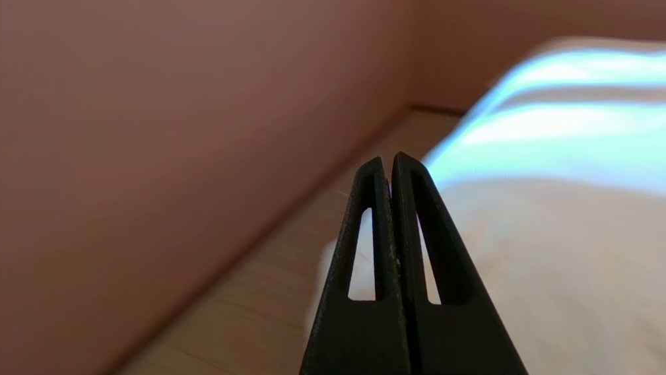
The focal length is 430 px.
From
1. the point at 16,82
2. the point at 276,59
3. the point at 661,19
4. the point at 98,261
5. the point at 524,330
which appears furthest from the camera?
the point at 661,19

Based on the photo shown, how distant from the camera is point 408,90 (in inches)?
110.90

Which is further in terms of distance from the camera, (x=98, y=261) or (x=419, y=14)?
(x=419, y=14)

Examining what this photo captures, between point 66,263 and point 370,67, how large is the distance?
165.0 centimetres

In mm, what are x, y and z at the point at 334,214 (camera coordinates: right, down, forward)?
(11, 108, 1738)

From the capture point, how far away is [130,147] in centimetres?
100.1

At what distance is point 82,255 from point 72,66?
0.390 meters

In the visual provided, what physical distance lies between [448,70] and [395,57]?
1.585 feet

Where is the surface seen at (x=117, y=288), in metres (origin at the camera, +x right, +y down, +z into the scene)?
(-0.509, 0.239, 1.043)

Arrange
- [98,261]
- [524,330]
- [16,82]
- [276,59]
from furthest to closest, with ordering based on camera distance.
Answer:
[276,59] → [98,261] → [16,82] → [524,330]

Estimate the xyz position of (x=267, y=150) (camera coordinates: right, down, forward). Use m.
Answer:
(-0.221, -0.125, 1.497)

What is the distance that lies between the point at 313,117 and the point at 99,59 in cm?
94.0

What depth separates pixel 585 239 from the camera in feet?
1.527

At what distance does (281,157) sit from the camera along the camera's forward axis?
5.193 feet

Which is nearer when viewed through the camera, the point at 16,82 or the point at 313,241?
the point at 16,82

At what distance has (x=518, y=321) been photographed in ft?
1.423

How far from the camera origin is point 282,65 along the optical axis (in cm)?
148.4

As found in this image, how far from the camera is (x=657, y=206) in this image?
51.5 centimetres

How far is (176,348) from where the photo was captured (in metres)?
1.159

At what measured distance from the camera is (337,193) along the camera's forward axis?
189.8cm

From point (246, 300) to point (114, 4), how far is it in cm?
84.6

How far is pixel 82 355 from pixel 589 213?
1054 millimetres

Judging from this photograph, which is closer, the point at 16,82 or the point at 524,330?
the point at 524,330
